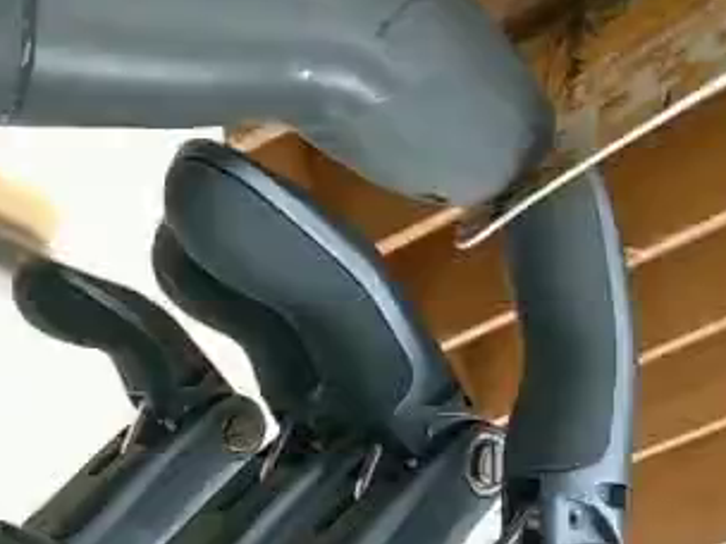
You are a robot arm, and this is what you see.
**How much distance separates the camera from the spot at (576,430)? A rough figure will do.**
5 in.

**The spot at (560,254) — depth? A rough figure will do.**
5 in.

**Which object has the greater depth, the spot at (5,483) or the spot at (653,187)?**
The spot at (5,483).

